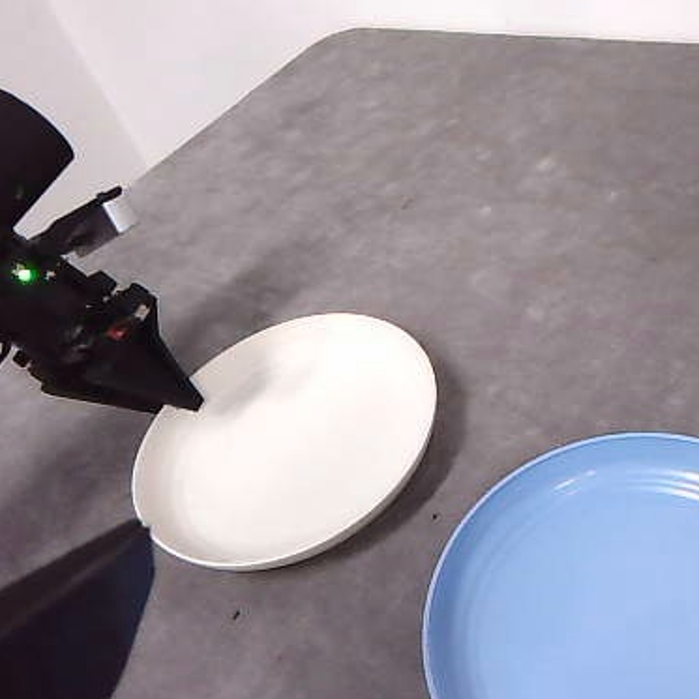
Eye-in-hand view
(1) Answer left or right: which side of the blue plate at (606,643) is the hand on in the photo?
Options: left | right
Solution: left
(2) Judging by the image, which way, down or up, should the blue plate at (606,643) go to reach the white plate at (306,437)?
Options: down | up
Solution: up
(3) Would the gripper be described as being to the right of the white plate at (306,437)?
Options: Yes | No
Solution: Yes
